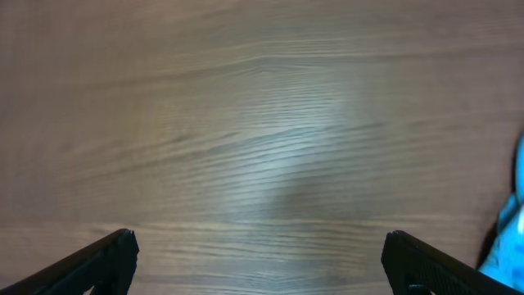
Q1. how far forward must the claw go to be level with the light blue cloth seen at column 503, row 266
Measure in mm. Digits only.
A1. 135

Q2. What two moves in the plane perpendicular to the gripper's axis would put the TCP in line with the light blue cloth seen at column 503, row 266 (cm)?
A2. 26.1 right; 16.4 down

